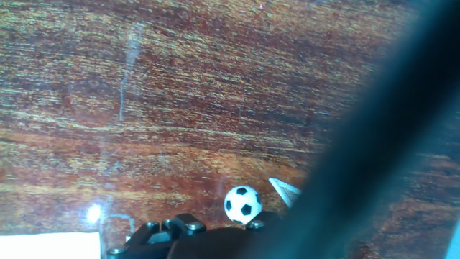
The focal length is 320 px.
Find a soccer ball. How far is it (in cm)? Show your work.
Location: (241, 202)
Opposite edges: (228, 217), (255, 190)
Apparent span = √((255 − 228)² + (217 − 190)²) = 38 px
True span ≈ 3.5 cm
Distance = focal length × true span ÷ apparent span = 320 × 3.5 ÷ 38 = 29.5 cm
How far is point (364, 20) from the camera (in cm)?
30.9
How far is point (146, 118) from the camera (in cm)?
28.9
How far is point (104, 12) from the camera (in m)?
0.259
